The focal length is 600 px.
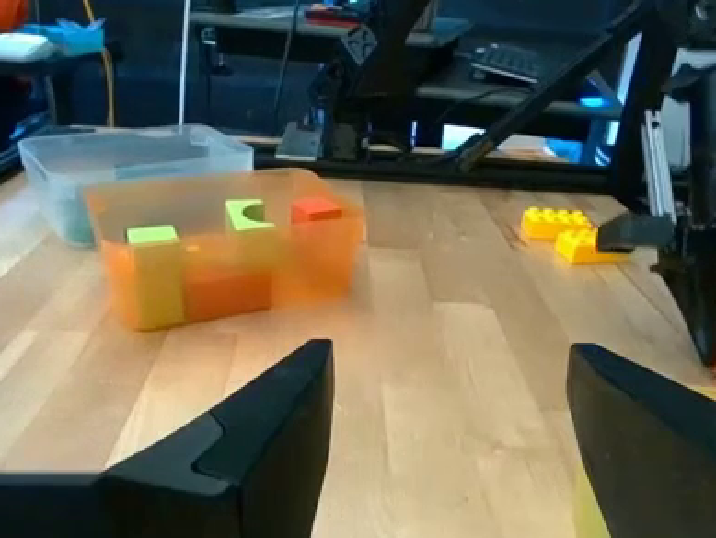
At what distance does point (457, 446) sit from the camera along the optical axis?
1.063 feet

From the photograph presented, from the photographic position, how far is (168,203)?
0.489 meters

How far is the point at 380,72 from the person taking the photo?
2.227ft

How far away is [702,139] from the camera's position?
396 millimetres

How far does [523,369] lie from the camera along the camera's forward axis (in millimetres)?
393

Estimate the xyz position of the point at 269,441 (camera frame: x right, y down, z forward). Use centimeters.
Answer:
(-1.0, 2.0, 6.8)

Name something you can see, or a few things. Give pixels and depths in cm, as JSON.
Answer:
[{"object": "yellow brick", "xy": [560, 223], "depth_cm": 59.6}]

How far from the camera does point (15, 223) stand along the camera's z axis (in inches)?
21.73

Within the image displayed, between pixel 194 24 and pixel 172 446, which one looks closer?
pixel 172 446

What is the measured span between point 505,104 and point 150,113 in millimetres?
2524

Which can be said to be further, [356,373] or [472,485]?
[356,373]

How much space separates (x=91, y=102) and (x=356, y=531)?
2633 mm

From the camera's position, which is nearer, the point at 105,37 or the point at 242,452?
the point at 242,452

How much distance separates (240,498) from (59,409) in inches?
12.53

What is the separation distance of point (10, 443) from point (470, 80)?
3.161ft

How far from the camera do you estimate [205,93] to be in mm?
1203

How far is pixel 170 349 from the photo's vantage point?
39.3 cm

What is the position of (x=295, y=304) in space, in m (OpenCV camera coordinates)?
(-0.046, 0.027, 0.452)
